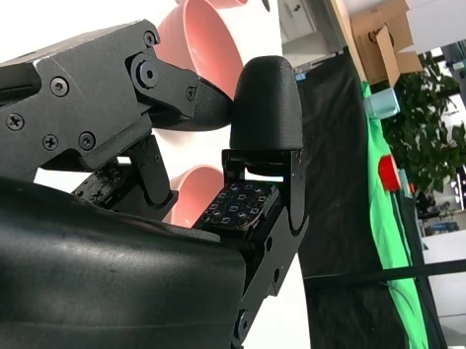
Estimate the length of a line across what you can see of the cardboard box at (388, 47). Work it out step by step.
Physical size ≈ 42.3 cm
Endpoints: (376, 6), (398, 78)
Size in the image = √((398 − 376)² + (78 − 6)²) = 75 px
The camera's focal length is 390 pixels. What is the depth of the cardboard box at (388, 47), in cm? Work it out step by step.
Distance = focal length × physical size / size in the image = 390 × 42.3 / 75 = 220.0 cm
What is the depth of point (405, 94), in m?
3.609
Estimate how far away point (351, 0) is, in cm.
224.1
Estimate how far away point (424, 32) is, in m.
2.392
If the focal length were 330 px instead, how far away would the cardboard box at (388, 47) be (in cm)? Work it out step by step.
Distance = focal length × physical size / size in the image = 330 × 42.3 / 75 = 186.1 cm
